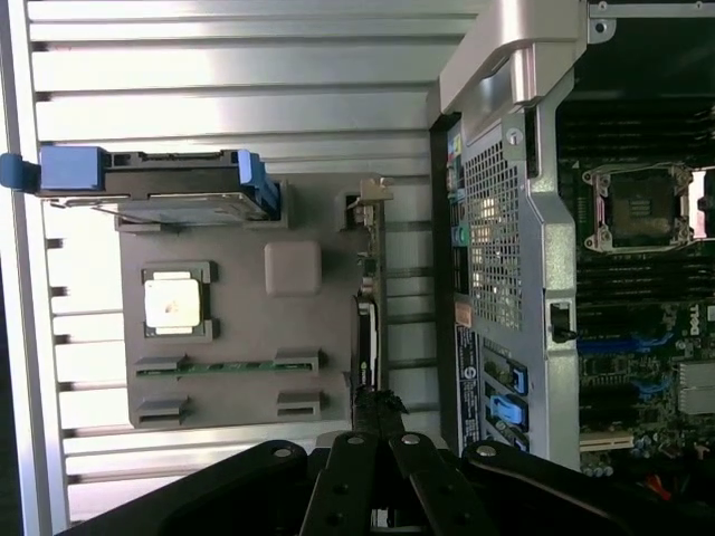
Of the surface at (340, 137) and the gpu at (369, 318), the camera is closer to the gpu at (369, 318).
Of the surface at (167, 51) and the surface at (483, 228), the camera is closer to the surface at (483, 228).
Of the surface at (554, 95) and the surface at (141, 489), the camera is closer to the surface at (554, 95).
